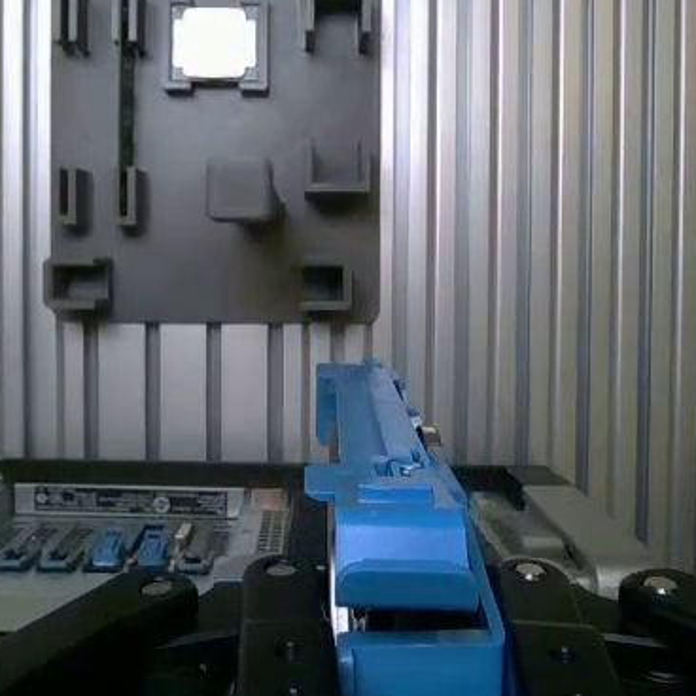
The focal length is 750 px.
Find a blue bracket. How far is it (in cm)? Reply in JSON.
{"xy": [405, 551], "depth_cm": 10.8}
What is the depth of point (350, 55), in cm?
47.3
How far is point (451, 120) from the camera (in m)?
0.484
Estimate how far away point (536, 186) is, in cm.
48.4
